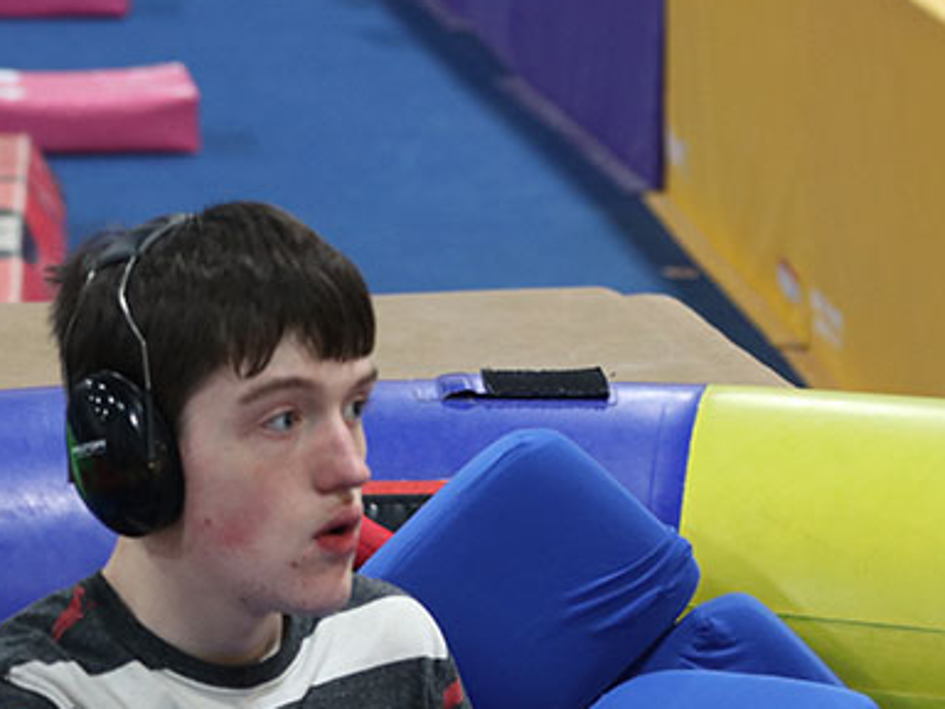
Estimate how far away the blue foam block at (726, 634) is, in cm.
200.6
